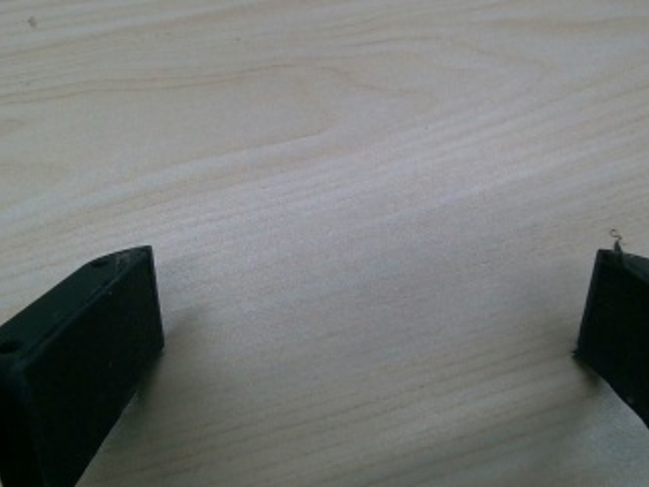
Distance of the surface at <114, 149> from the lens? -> Roughly 4.9 inches.
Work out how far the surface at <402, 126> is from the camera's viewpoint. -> Roughly 5.0 inches.
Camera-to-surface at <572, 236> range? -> Roughly 4.3 inches.
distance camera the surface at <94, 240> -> Roughly 4.4 inches.
